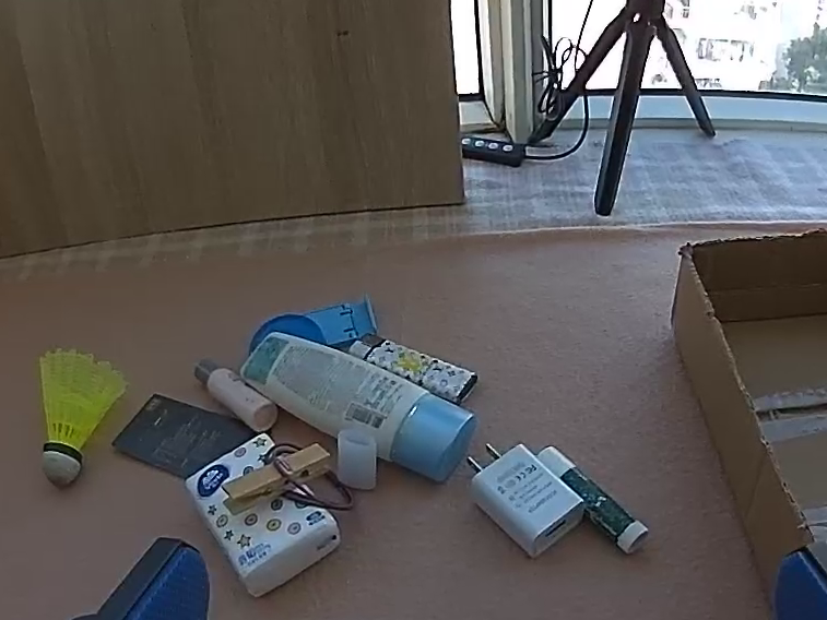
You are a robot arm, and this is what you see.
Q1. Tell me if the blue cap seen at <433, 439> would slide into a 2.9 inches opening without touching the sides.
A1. yes

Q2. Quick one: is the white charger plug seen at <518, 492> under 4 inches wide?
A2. yes

